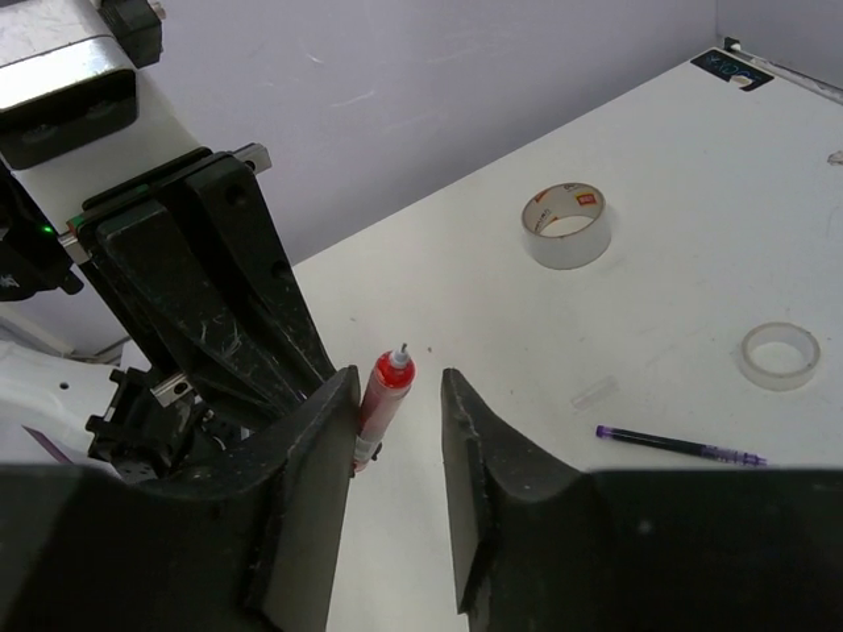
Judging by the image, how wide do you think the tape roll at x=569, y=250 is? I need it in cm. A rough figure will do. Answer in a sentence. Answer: That'd be about 8 cm.
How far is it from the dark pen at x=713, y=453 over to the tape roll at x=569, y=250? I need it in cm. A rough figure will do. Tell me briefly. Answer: About 23 cm, straight-line.
